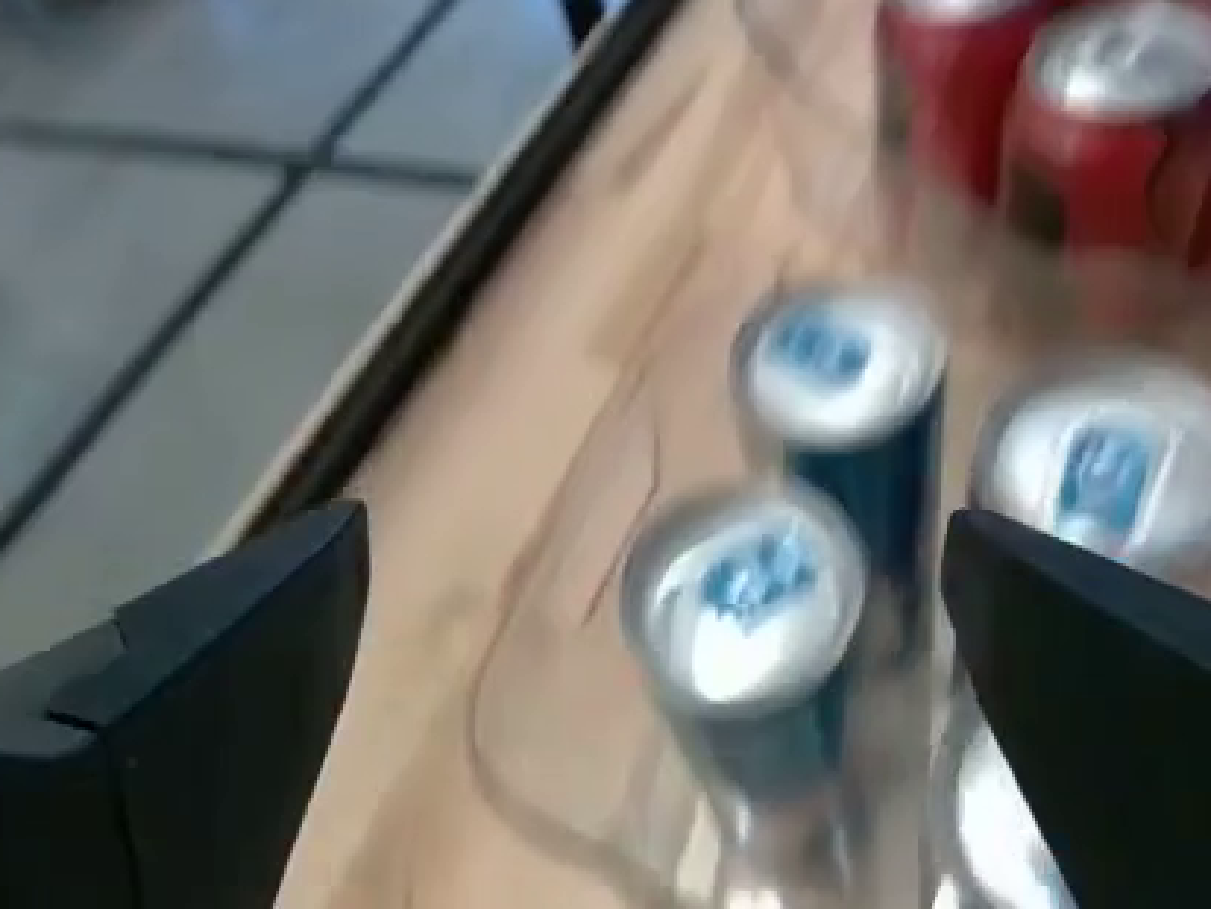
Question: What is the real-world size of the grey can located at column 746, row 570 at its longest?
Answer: 7.1 centimetres.

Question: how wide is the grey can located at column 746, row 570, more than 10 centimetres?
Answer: No.

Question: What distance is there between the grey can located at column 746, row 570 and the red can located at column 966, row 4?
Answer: 26.5 centimetres.

